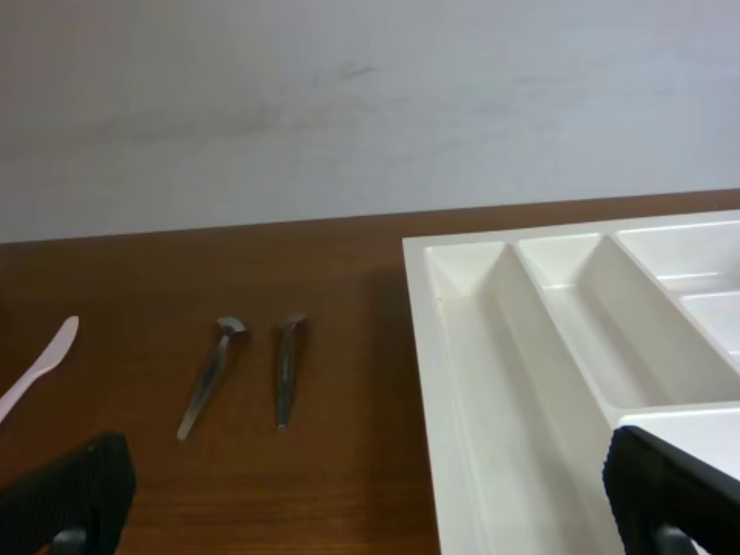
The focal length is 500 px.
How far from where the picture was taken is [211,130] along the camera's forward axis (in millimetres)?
592

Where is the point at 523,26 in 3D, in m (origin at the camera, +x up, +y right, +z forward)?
(0.268, 0.164, 0.532)

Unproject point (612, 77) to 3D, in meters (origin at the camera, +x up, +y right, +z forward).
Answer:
(0.223, 0.270, 0.552)

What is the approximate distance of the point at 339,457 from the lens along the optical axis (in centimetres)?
30.8

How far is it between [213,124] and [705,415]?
0.55 meters

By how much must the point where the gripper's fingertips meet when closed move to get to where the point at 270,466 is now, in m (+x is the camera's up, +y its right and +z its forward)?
(-0.081, -0.061, 0.210)

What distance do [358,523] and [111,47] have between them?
55.8cm

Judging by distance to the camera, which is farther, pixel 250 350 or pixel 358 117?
pixel 358 117

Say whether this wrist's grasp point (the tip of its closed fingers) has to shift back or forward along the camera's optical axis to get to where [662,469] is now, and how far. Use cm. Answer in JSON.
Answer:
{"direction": "back", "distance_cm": 1.8}

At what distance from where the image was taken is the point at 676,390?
32.2 centimetres

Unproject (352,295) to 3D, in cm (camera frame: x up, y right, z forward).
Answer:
(-1.7, -1.7, 47.4)

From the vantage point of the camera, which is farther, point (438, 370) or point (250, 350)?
point (250, 350)

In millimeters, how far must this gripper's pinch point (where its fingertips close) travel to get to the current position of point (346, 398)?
264

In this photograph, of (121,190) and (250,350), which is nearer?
(250,350)

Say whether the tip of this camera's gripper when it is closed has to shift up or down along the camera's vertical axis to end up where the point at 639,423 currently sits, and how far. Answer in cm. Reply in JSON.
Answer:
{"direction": "down", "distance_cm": 3.9}

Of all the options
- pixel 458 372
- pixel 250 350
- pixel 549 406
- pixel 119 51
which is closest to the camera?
pixel 549 406

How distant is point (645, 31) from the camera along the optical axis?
53.0 cm

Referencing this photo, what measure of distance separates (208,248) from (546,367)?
412 mm

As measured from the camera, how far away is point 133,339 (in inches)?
17.25

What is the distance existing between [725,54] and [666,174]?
0.14m

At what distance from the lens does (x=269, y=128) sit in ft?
1.94

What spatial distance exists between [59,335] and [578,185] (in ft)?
1.93

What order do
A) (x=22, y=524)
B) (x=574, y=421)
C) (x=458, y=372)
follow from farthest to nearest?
(x=458, y=372), (x=574, y=421), (x=22, y=524)

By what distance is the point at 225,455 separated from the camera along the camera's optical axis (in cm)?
31.5

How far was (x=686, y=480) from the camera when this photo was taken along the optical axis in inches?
2.84

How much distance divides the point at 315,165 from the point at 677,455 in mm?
568

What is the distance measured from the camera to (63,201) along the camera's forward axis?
2.091ft
